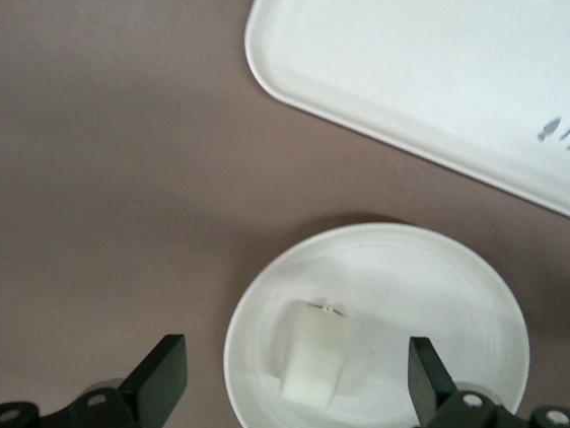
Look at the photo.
the bun at (315, 365) width: 35 millimeters
length estimate for the bun at (315, 365): 64 millimeters
